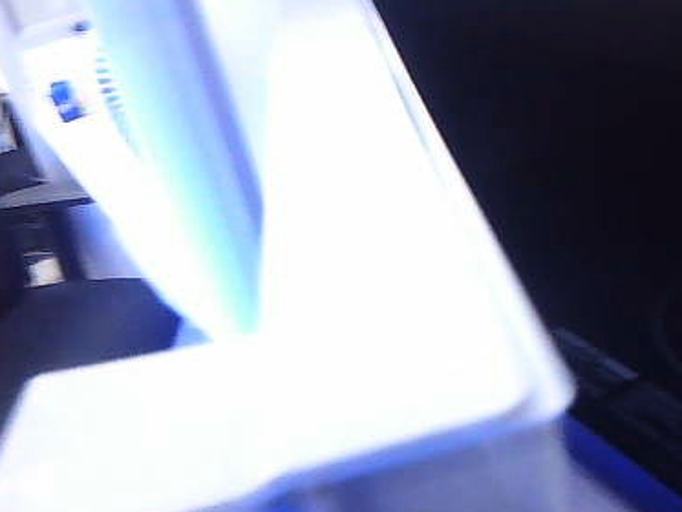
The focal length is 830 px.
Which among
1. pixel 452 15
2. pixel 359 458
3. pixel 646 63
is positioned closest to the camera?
pixel 359 458

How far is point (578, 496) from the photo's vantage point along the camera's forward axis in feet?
1.361

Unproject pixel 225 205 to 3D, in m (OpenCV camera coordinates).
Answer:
(-0.079, -0.035, 0.592)

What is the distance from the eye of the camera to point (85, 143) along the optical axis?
57.48 inches

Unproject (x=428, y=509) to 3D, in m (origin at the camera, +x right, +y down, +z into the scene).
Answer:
(0.010, 0.028, 0.092)

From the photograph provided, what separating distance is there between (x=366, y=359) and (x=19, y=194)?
169.0 cm

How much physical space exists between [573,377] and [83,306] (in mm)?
1247

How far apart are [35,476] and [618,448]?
12.59 inches

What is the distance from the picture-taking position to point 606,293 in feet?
1.542

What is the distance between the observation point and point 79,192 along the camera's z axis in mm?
1591

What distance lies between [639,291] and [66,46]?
135.5 centimetres

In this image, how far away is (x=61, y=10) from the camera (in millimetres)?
1613

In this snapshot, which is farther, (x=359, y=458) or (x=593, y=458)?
(x=593, y=458)

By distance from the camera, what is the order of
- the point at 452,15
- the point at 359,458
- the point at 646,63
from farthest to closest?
the point at 452,15 > the point at 646,63 > the point at 359,458

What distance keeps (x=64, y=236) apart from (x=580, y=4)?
4.976ft

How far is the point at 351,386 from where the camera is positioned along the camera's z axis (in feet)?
0.315

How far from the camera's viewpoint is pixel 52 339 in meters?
1.451

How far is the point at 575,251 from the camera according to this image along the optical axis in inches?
19.97

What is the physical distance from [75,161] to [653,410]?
121.0 centimetres

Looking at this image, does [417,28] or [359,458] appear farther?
[417,28]

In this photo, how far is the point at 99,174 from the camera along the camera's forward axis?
1294 millimetres

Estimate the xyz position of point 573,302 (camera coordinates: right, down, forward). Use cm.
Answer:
(13.5, 2.7, 47.1)

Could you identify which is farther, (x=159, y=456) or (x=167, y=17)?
(x=167, y=17)
